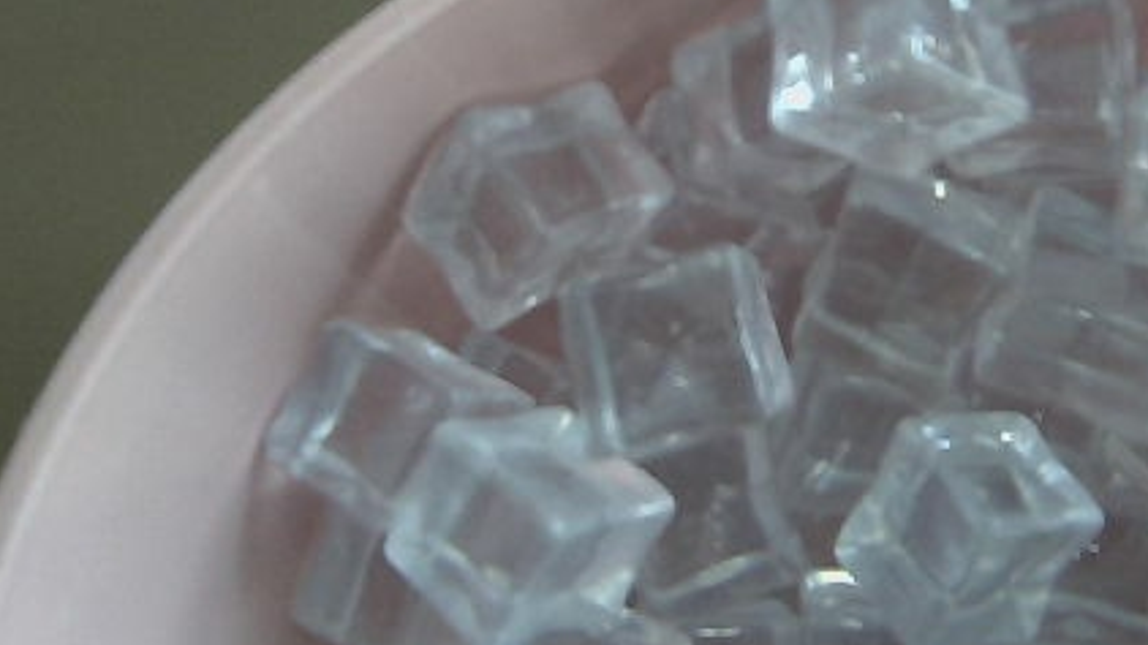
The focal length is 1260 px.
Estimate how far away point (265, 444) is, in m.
0.159
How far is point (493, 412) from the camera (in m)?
0.162
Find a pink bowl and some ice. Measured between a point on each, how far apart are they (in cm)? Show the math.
Pink bowl: at (175, 393), depth ≈ 13.1 cm
Ice: at (904, 39), depth ≈ 13.3 cm
Difference in the image plane ≈ 8.5 cm
Depth difference = 13.3 - 13.1 = 0.2 cm
Straight-line distance = √(difference in the image plane² + depth difference²) = √(8.5² + 0.2²) = 8.5 cm
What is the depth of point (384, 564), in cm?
16.4
